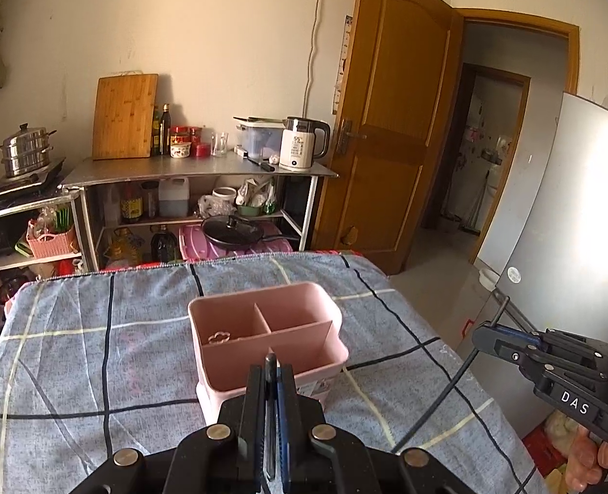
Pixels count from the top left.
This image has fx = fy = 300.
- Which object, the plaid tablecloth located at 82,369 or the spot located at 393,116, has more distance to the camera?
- The spot located at 393,116.
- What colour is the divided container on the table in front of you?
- Light pink
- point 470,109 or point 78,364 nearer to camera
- Point 78,364.
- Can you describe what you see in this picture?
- A divided pink container sits on a table with a checked cloth in a kitchen, with black gripper parts in the foreground and a metal shelf unit, a kettle and an open wooden door behind.
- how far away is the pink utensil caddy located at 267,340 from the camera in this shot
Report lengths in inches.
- Approximately 11.0 in.
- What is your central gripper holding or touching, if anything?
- It looks like a thin, dark metallic object is held between the closed jaws.
